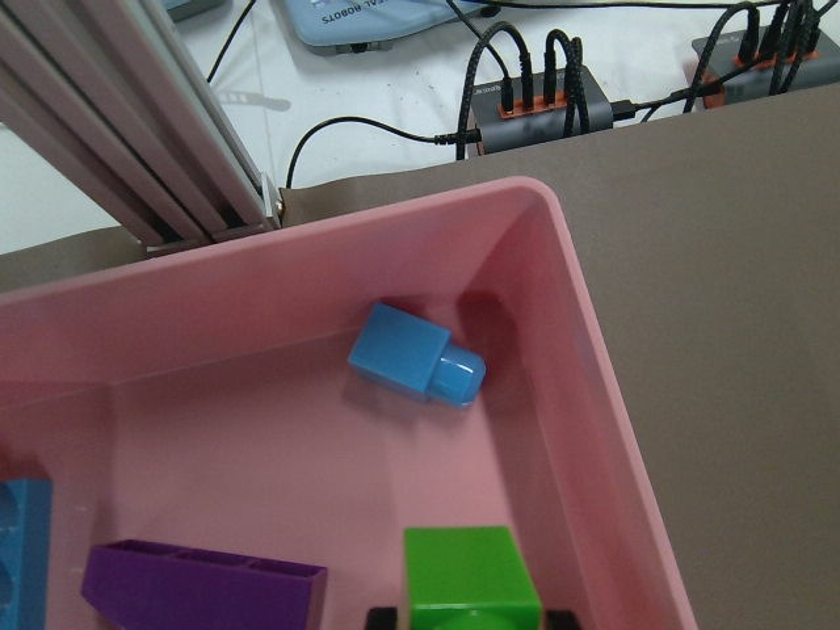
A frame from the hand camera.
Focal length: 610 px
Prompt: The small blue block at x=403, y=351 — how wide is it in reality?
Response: 3.3 cm

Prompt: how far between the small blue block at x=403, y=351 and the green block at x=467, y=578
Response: 13.2 cm

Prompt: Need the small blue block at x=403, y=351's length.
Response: 5.8 cm

